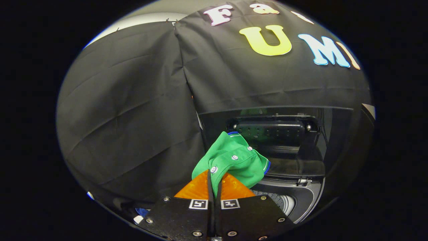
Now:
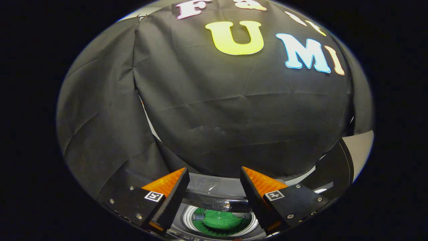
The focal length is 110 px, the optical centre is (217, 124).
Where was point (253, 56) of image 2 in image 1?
[286, 56]
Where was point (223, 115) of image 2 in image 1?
[265, 108]
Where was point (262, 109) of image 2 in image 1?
[297, 102]
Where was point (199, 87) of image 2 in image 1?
[243, 83]
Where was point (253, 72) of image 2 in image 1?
[286, 70]
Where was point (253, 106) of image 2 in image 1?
[290, 100]
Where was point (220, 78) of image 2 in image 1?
[260, 76]
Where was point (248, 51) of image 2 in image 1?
[281, 52]
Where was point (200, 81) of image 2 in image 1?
[244, 78]
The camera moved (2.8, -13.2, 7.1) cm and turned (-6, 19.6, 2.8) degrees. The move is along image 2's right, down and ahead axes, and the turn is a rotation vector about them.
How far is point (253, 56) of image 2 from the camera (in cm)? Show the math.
Same point in image 1: (286, 56)
Lens distortion: too large to triangulate
Estimated depth ≈ 42.7 cm
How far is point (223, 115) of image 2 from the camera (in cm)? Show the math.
Same point in image 1: (265, 108)
Lens distortion: too large to triangulate
Estimated depth ≈ 59.0 cm
